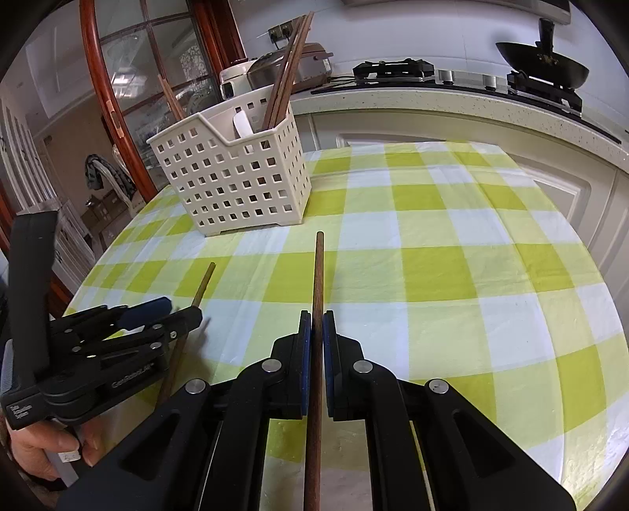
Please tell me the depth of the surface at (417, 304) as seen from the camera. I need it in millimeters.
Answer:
160 mm
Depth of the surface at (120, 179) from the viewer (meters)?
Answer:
1.624 m
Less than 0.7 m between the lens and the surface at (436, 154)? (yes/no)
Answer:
Yes
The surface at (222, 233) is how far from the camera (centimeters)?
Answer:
28.9 cm
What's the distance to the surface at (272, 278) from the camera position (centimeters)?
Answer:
21.2 cm
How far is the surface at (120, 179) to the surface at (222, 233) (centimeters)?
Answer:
229.2 cm
